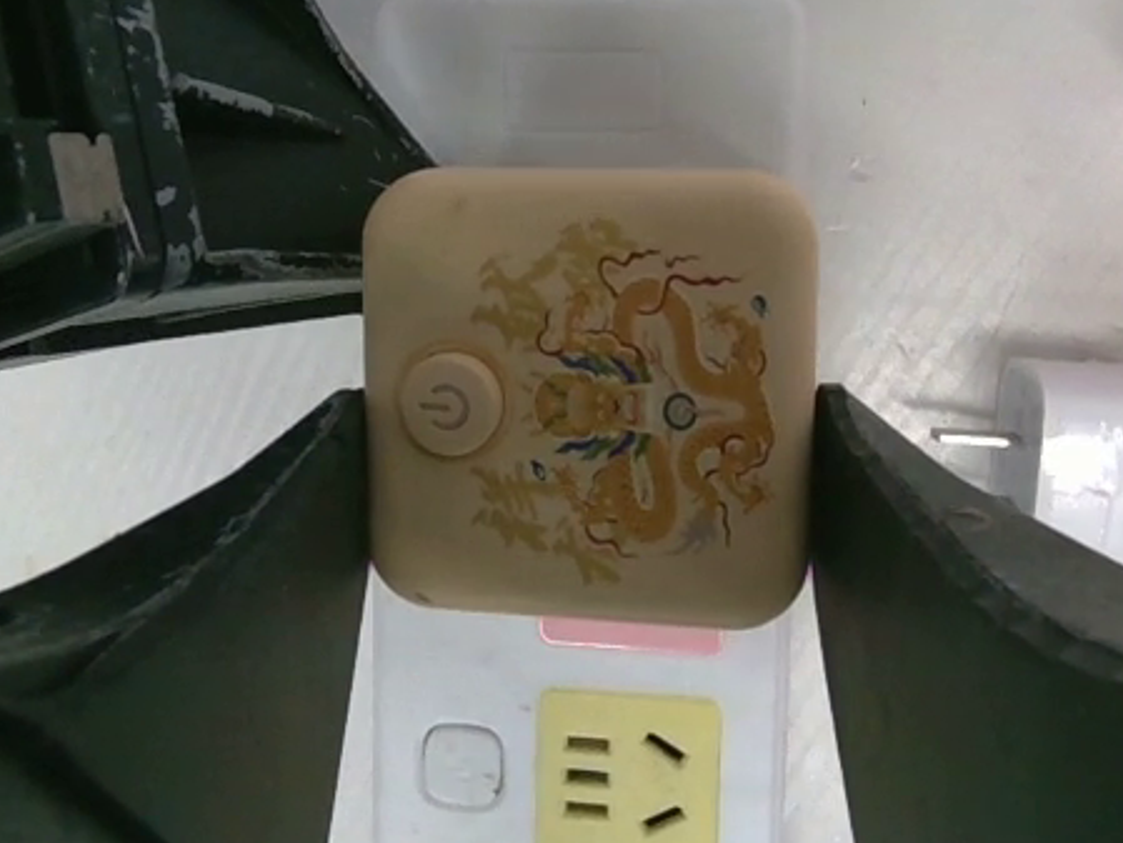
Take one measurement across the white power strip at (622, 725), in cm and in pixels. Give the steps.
Real size ≈ 7.7 cm
Endpoints: (376, 725), (784, 725)
Size in pixels = 784 - 376 = 408 px
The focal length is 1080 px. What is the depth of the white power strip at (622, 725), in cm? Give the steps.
Depth = focal length · real size / size in pixels = 1080 · 7.7 / 408 = 20.4 cm
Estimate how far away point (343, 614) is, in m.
0.120
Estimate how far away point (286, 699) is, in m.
0.099
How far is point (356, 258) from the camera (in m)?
0.151
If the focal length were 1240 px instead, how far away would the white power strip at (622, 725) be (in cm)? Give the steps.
Depth = focal length · real size / size in pixels = 1240 · 7.7 / 408 = 23.4 cm
